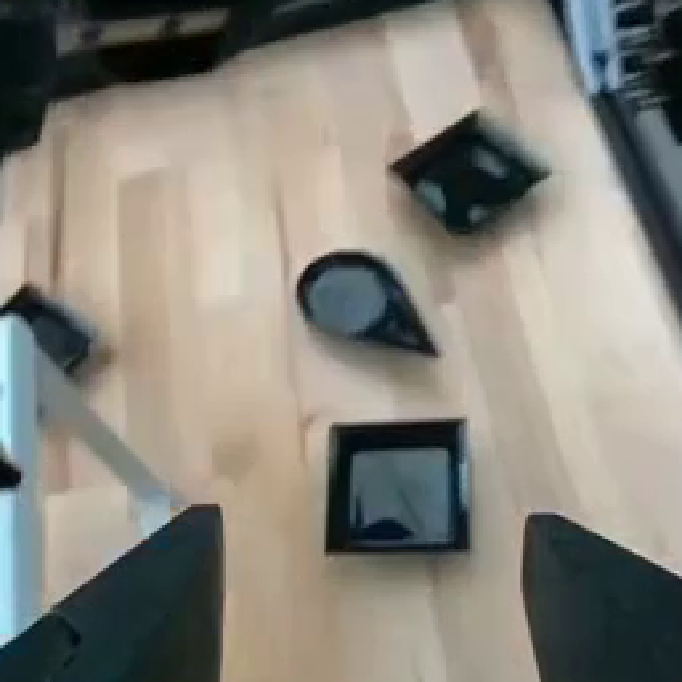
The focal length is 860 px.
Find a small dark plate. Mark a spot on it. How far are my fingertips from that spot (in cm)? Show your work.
Where the fingertips would meet: pixel (384, 548), depth ~ 11.0 cm
Small dark plate: pixel (394, 460), depth ~ 39.8 cm
Ahead = object depth - fingertip depth = 39.8 - 11.0 = 28.8 cm
Right of the fingertips ~ 3.1 cm
Down from the fingertips ~ 1.0 cm
Distance = sqrt(ahead**2 + right**2 + down**2) = sqrt(28.8**2 + 3.1**2 + 1.0**2) = 29.0 cm
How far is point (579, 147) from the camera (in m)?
0.462
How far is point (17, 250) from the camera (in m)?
0.512
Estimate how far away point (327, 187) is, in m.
0.485
